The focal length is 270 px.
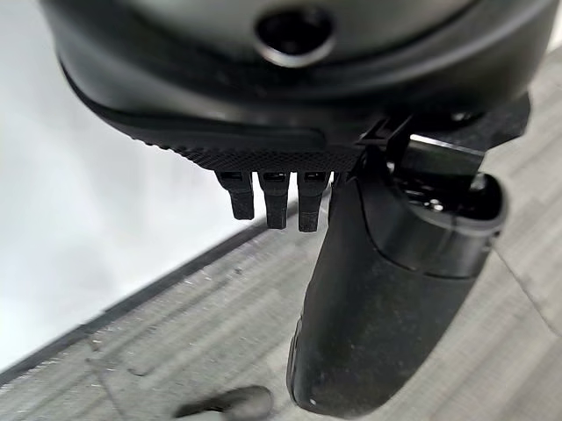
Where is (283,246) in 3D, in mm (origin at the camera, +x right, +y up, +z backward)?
(-22, -57, -604)

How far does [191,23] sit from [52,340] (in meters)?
0.63

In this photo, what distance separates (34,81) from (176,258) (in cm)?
38.2

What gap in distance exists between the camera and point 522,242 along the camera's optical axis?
2.479 feet

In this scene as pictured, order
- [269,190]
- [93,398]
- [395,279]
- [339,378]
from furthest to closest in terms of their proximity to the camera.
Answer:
[93,398] → [269,190] → [339,378] → [395,279]

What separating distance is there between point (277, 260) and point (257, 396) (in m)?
0.27

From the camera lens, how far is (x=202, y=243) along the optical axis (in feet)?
1.68

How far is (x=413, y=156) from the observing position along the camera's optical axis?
59mm

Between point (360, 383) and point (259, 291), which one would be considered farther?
point (259, 291)

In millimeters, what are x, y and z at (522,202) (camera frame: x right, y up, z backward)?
(689, 57, -795)

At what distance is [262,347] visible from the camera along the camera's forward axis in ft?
1.79

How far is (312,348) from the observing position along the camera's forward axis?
0.09 metres

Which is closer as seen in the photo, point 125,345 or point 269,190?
point 269,190

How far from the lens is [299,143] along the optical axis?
2.43 inches

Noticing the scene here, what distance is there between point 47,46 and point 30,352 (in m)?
0.55

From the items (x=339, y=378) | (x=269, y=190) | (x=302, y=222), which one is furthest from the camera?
(x=302, y=222)

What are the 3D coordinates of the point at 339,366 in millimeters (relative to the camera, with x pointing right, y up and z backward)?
(15, -47, -87)

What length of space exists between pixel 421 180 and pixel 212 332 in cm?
55.9

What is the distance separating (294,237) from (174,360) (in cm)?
34.0

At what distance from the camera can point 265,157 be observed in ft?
0.26

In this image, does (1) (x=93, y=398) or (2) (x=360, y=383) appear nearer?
(2) (x=360, y=383)

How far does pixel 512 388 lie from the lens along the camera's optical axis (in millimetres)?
639

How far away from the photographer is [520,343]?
2.214 feet
